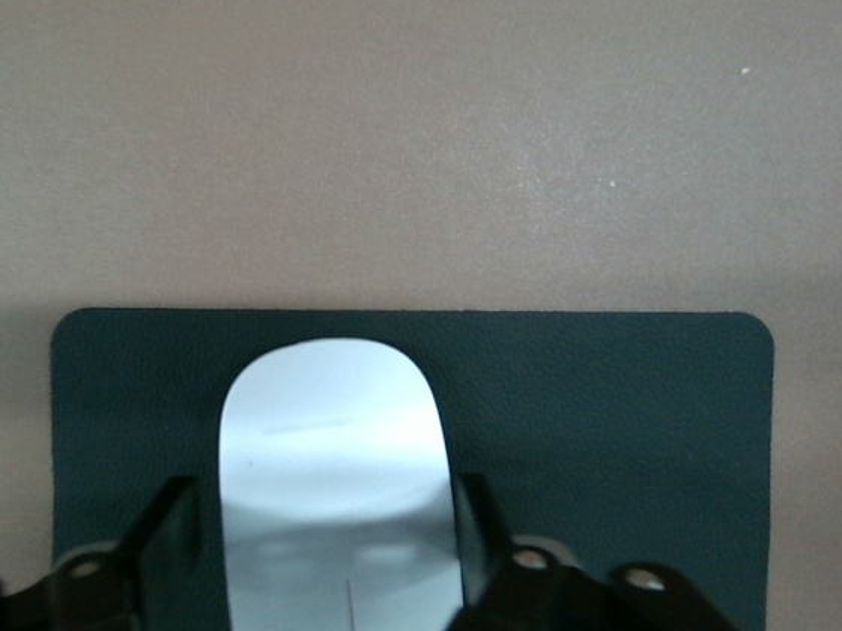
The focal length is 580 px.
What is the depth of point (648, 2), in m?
0.161
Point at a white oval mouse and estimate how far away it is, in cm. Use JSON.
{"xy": [331, 430], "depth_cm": 14.9}
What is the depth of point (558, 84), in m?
0.162
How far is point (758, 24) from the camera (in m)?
0.162
